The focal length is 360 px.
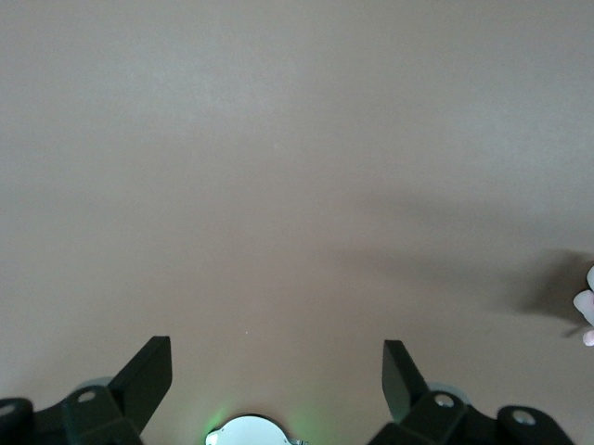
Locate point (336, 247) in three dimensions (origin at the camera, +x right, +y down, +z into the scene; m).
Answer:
(0.063, 0.035, 0.610)

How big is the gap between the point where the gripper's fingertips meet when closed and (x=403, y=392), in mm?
64

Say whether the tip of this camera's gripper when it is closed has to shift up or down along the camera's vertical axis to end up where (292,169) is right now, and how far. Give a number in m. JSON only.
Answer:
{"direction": "up", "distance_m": 0.155}

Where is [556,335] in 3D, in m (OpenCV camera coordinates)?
(0.447, 0.189, 0.619)

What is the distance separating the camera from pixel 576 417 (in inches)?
25.56

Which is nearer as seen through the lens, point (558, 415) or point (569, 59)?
point (569, 59)

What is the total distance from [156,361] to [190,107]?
0.517 metres

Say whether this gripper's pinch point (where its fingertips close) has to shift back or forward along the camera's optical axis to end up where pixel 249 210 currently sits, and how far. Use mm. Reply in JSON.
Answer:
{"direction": "forward", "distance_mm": 442}

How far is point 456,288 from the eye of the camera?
613 mm

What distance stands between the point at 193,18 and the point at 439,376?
733mm

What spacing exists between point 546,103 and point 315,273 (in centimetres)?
44.7

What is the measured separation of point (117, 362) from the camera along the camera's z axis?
68.7 cm

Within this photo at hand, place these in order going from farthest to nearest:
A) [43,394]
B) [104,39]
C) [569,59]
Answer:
[43,394] → [104,39] → [569,59]

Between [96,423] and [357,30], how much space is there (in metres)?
0.580

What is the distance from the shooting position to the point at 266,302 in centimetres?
64.0

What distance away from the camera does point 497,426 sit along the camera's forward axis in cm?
9.9

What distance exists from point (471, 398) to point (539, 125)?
1.594ft

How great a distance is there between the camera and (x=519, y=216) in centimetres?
58.0

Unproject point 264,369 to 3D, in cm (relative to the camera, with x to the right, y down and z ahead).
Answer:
(-6.4, 26.7, 66.9)

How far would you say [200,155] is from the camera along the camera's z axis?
591 mm

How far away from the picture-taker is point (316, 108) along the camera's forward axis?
56.4 centimetres

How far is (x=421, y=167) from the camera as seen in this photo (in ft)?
1.882

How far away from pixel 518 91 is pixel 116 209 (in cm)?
67.7

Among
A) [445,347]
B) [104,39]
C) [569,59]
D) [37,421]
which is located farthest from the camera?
[445,347]

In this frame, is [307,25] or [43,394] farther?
[43,394]

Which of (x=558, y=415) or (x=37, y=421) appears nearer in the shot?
(x=37, y=421)

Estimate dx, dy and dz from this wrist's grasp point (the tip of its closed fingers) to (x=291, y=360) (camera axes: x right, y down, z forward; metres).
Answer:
(-0.003, 0.185, 0.497)
